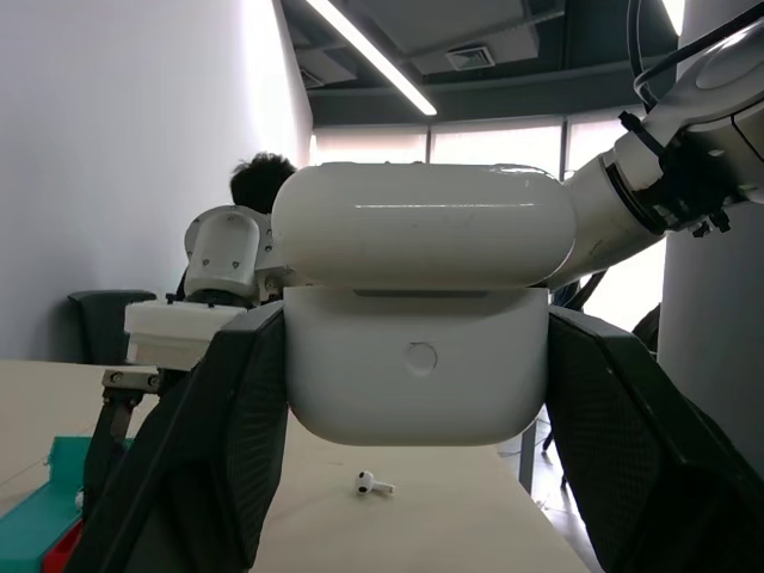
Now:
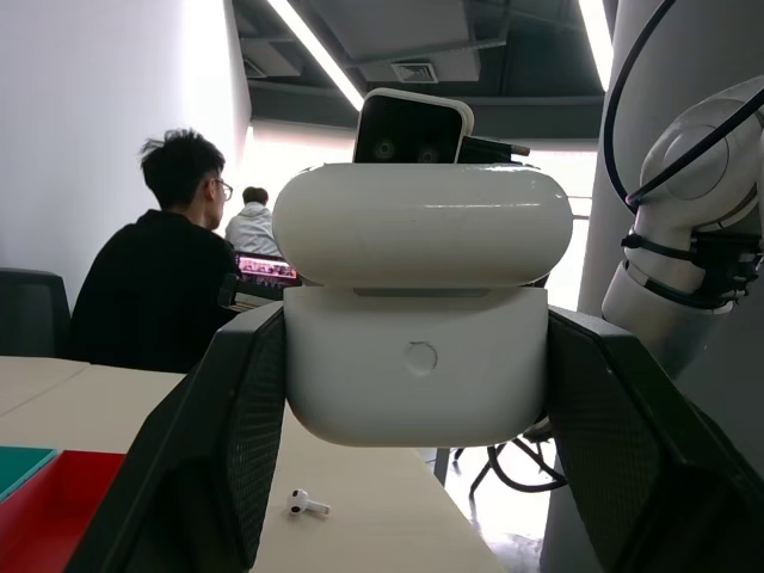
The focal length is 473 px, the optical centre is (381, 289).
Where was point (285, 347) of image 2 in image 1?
on the gripper
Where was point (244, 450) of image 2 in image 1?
on the gripper
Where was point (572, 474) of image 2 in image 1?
on the gripper
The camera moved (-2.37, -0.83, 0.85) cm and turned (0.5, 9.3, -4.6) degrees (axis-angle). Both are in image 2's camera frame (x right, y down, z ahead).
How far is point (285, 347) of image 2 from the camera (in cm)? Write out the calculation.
Same point in image 1: it moves with the camera, so can't triangulate
Estimated depth ~ 9.1 cm
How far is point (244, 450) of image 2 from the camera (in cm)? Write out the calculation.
Same point in image 1: it moves with the camera, so can't triangulate
Estimated depth ~ 6.6 cm
